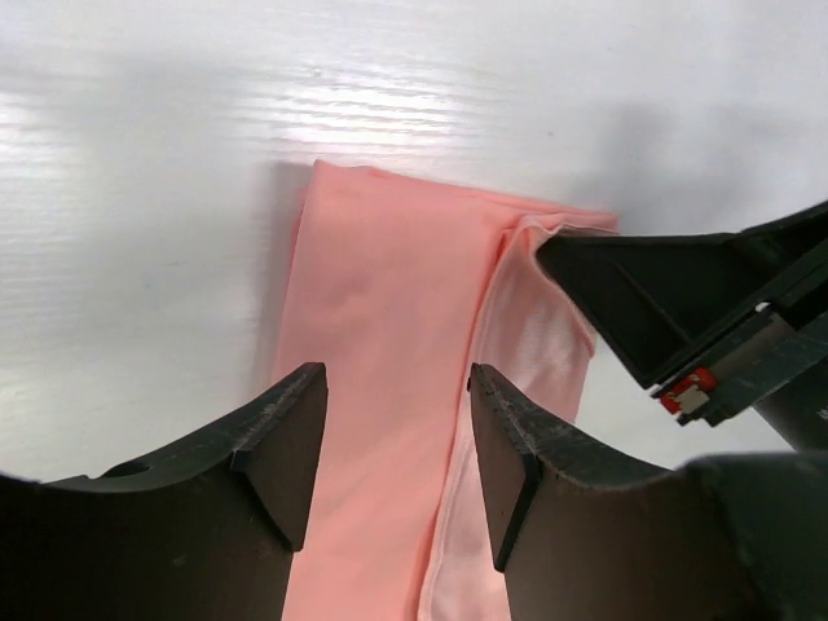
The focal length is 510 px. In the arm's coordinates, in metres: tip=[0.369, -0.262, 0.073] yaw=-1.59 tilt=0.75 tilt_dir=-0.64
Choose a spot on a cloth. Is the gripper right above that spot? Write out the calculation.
Cloth: pixel (415, 283)
Where the gripper would land: (328, 318)
Error right in the picture ~ 0.039 m
Error up in the picture ~ 0.010 m
Picture right, in the arm's axes = (cos(yaw), sin(yaw)) = (cos(-1.59), sin(-1.59)) = (-0.019, -1.000)
Picture up, in the arm's axes = (-sin(yaw), cos(yaw)) = (1.000, -0.019)
Move = error right * picture right + error up * picture up = 0.039 * (-0.019, -1.000) + 0.010 * (1.000, -0.019) = (0.009, -0.039) m
Goal = tip + move = (0.369, -0.262) + (0.009, -0.039) = (0.378, -0.301) m
Length of the move = sqrt(0.009**2 + (-0.039)**2) = 0.040 m
Lined up (within 0.02 m)? 0.040 >= 0.02, so no
